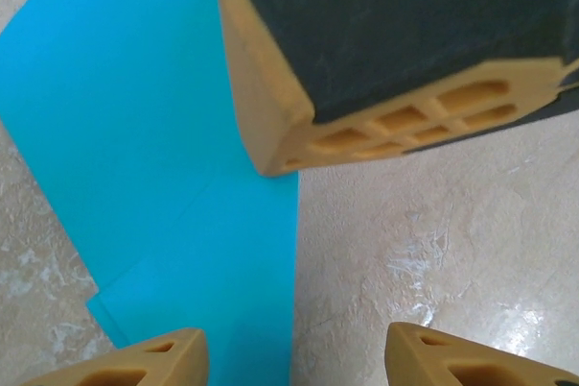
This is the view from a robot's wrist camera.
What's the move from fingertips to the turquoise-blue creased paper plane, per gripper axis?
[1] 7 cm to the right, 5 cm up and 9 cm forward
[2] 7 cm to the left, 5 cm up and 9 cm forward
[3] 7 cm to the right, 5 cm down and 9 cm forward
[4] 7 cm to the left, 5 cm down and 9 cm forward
[2] 7 cm to the left, 5 cm up and 9 cm forward
